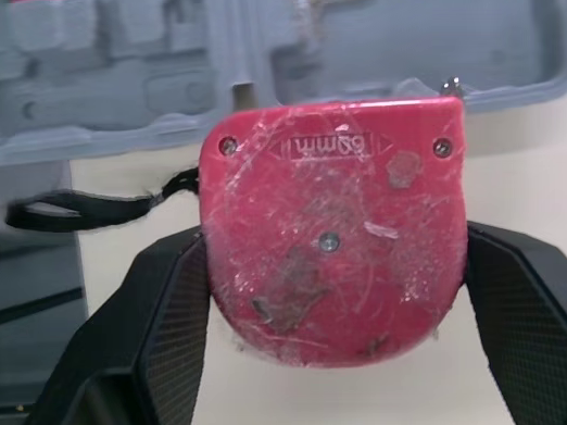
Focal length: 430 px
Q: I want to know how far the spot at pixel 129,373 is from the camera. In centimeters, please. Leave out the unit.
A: 5.7
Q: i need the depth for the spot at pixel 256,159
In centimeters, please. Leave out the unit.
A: 9.2
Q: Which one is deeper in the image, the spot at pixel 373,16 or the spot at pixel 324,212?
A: spot at pixel 373,16
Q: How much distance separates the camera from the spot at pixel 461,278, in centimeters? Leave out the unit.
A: 9.2
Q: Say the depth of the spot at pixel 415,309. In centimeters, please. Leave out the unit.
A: 9.1
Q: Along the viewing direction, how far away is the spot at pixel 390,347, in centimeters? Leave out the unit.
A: 9.3
